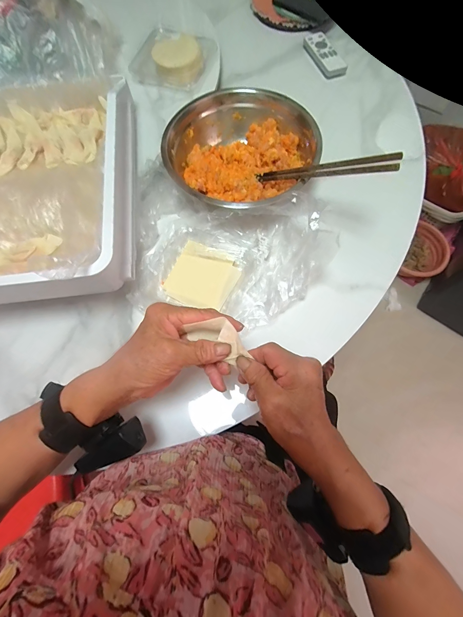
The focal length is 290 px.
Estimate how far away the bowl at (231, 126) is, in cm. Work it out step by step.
Endpoints: (160, 149), (322, 149)
Physical span ≈ 25.4 cm
Span in the image = 322 - 160 = 162 px
Depth = focal length · physical span / span in the image = 290 · 25.4 / 162 = 45.5 cm
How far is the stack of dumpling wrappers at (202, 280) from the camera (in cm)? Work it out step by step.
Endpoints: (215, 249), (183, 306)
Physical span ≈ 9.5 cm
Span in the image = √((215 - 183)² + (306 - 249)²) = 65 px
Depth = focal length · physical span / span in the image = 290 · 9.5 / 65 = 42.4 cm
